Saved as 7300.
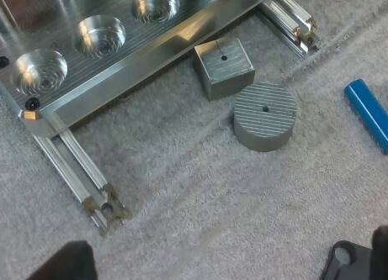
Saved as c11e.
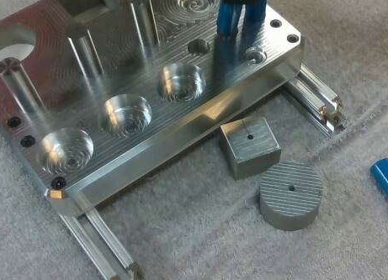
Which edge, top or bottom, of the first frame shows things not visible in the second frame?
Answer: bottom
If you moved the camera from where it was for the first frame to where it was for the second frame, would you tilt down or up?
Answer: up
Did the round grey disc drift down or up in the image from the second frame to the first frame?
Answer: up
